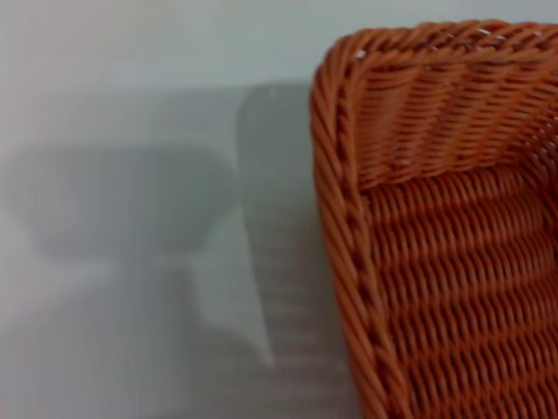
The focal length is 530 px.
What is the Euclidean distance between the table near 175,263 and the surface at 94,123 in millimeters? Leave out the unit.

83

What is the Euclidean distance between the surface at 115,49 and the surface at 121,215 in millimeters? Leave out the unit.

94

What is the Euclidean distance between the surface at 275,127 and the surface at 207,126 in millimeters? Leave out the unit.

39

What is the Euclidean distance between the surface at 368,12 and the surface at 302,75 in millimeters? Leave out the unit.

64

